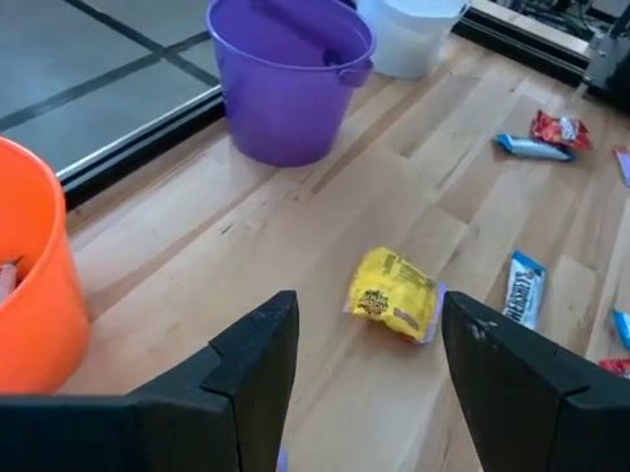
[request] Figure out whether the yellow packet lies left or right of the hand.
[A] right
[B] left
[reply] [A]
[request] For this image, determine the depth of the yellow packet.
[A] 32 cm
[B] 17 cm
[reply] [A]
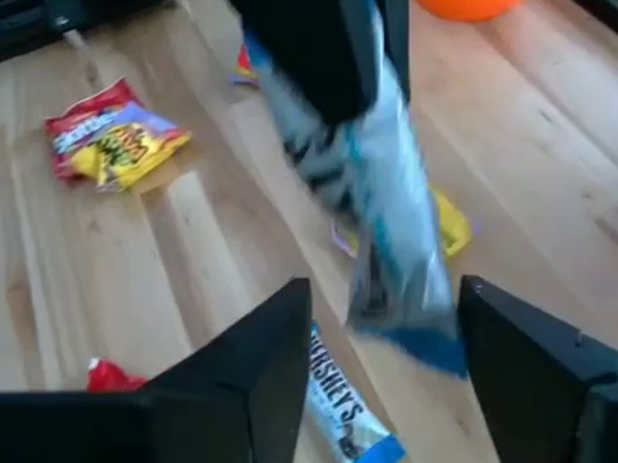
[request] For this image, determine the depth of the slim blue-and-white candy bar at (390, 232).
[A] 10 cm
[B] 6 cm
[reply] [A]
